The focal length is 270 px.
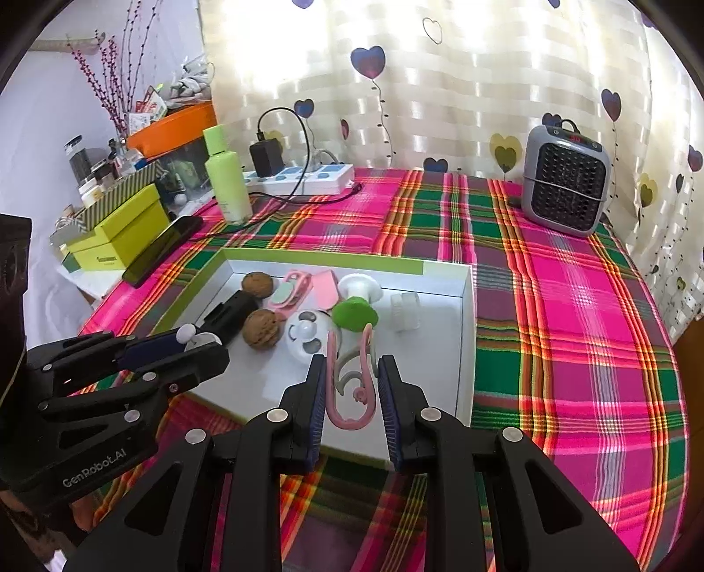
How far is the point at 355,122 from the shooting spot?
17.08 inches

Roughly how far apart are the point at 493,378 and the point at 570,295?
133 mm

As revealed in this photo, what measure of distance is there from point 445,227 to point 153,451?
1.062ft

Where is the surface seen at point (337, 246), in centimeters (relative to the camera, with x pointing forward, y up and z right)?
(28.8, 5.3, -1.4)

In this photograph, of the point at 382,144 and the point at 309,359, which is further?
the point at 382,144

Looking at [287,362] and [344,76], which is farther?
[344,76]

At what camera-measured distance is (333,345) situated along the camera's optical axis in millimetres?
127

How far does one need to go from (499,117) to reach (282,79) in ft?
1.404

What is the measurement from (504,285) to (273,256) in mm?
215

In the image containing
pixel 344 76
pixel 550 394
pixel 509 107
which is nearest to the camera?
pixel 550 394

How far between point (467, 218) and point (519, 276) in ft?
0.381

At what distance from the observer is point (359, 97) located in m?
0.394

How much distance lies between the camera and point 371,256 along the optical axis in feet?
0.693

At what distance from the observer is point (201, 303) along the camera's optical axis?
0.240m

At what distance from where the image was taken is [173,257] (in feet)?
1.108

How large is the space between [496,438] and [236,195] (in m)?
0.395

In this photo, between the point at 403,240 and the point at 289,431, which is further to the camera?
the point at 403,240

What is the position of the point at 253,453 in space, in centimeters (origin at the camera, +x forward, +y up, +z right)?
(6.1, -4.3, -2.6)

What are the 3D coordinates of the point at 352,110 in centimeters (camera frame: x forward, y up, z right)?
(42.2, 34.5, 0.4)

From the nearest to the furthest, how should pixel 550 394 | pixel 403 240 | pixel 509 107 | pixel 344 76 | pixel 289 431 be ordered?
pixel 289 431, pixel 550 394, pixel 403 240, pixel 509 107, pixel 344 76

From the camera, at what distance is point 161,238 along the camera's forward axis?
1.217ft

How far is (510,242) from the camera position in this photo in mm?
264

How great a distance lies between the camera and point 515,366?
6.41 inches
